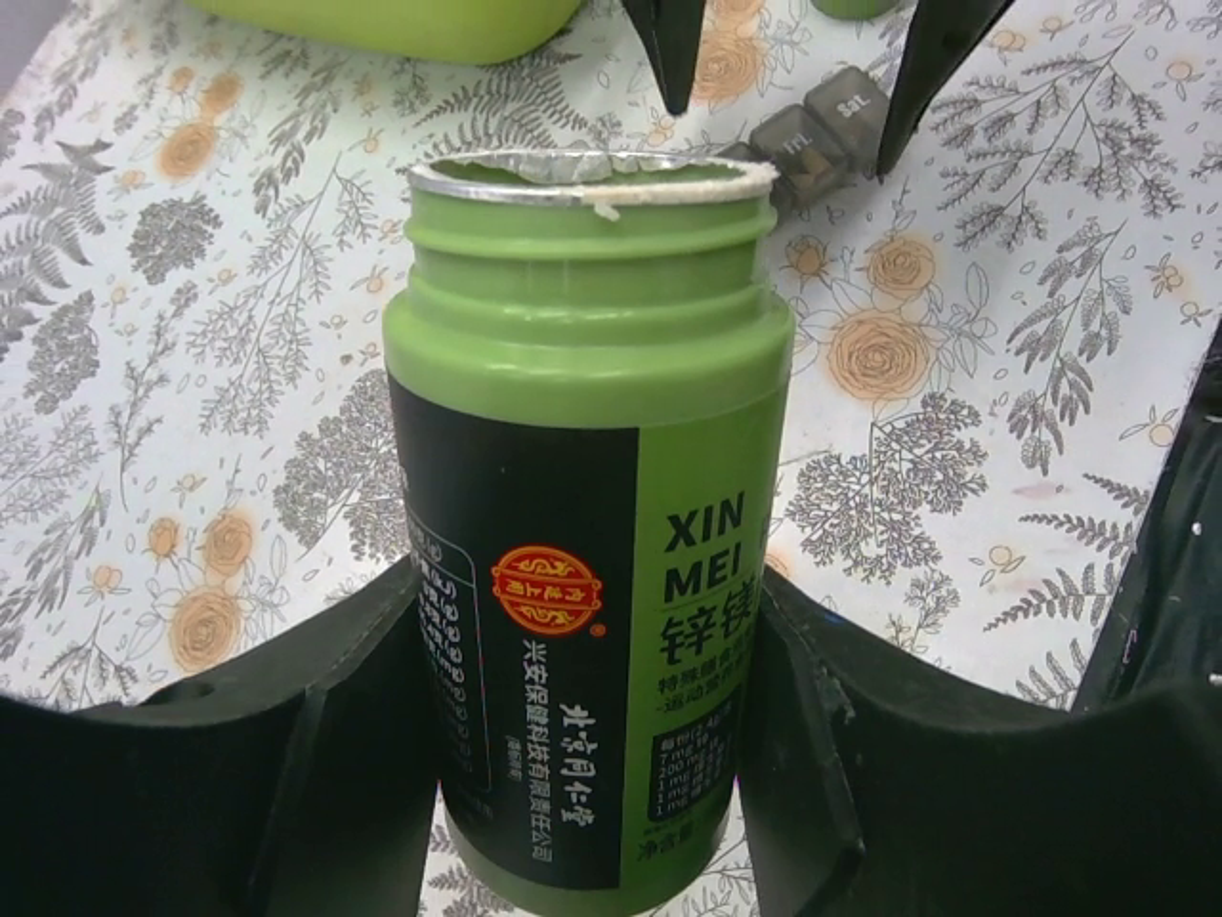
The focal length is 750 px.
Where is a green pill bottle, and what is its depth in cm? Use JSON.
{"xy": [587, 329], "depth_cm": 7.2}
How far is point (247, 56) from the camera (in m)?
0.454
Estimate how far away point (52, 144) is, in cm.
47.9
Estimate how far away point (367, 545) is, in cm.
34.1
